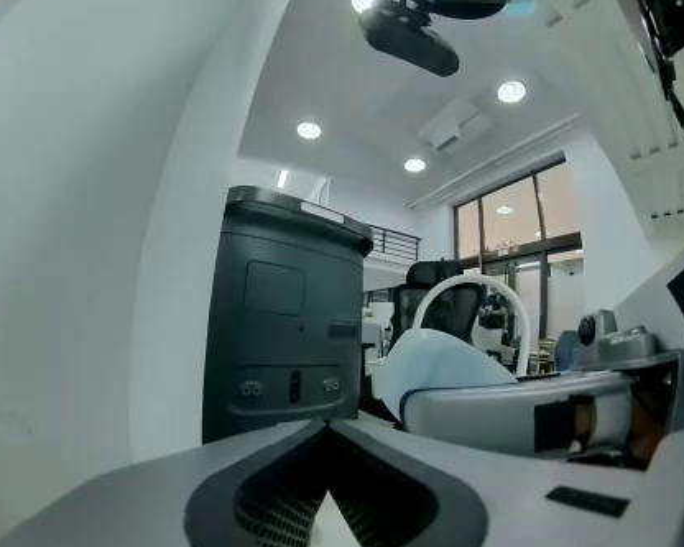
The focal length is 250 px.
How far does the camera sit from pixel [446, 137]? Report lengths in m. 4.27 meters.
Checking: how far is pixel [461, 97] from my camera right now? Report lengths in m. 3.72 meters.
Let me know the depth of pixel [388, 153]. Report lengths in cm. 522 centimeters.
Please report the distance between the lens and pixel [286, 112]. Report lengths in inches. 168 inches.
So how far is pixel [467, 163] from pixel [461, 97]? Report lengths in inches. 58 inches.
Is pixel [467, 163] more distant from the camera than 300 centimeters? Yes.
